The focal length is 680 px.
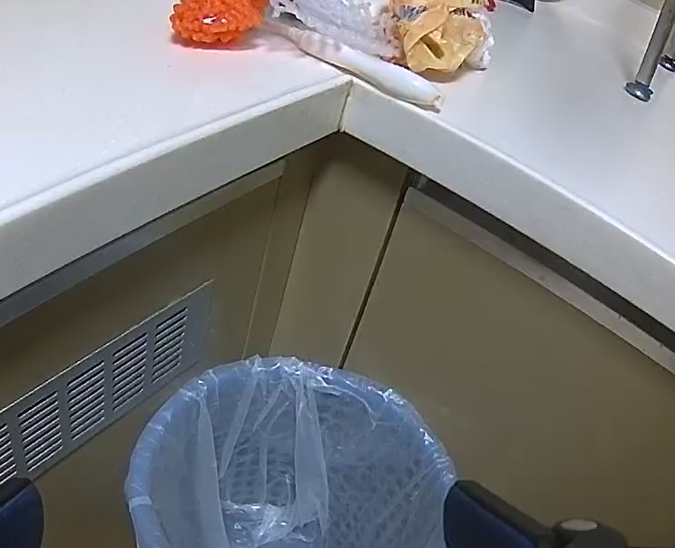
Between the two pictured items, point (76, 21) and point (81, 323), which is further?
point (76, 21)

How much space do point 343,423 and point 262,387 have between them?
0.246ft

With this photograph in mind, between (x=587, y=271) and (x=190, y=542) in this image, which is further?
(x=190, y=542)

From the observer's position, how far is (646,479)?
42.8 cm

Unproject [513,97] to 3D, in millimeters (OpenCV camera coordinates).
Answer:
(133, -132, 483)

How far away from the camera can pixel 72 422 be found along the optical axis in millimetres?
391

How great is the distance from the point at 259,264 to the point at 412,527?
9.64 inches

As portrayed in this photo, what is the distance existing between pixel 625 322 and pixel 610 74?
13.70 inches

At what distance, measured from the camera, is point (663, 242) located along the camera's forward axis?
36.7 centimetres

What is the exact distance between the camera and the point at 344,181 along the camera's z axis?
0.492m

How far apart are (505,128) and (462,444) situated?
24.8 cm

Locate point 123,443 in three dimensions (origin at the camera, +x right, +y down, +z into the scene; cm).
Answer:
(-15.3, 12.2, 46.2)

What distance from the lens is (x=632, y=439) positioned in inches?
16.77

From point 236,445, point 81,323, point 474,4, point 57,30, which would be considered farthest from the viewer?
point 236,445

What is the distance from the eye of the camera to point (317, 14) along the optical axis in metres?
0.430

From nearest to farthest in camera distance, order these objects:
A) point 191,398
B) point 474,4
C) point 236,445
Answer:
point 474,4
point 191,398
point 236,445

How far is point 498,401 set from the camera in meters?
0.487

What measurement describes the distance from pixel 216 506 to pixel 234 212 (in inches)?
10.68

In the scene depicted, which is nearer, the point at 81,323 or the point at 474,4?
the point at 81,323

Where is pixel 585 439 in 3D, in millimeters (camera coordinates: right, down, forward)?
(180, 114, 451)

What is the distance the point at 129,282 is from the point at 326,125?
0.158 m

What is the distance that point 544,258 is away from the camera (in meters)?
0.420

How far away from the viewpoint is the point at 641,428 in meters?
0.418
